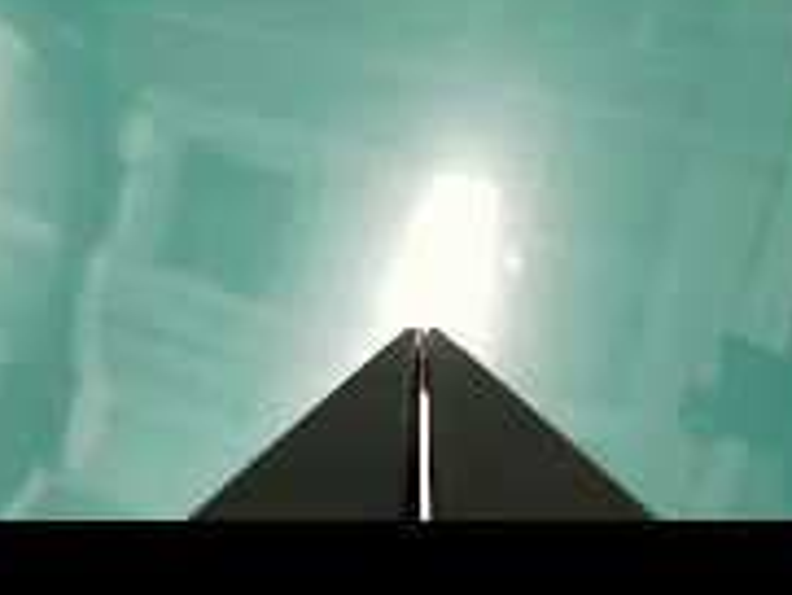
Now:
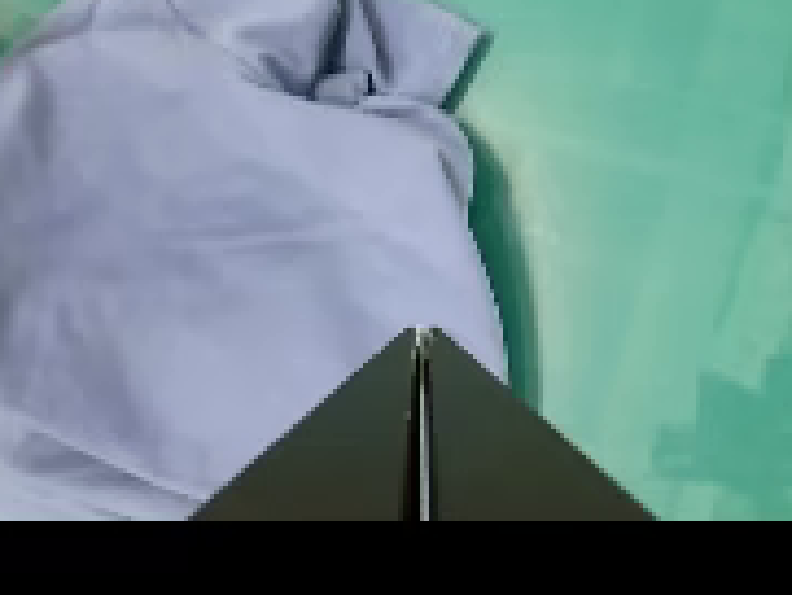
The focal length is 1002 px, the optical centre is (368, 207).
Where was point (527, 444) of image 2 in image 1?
on the gripper
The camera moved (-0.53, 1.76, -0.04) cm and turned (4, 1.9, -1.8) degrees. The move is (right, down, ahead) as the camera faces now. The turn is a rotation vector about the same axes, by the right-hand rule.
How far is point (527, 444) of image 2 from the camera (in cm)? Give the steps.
In image 1: it moves with the camera, so can't triangulate
Estimated depth ≈ 12.0 cm
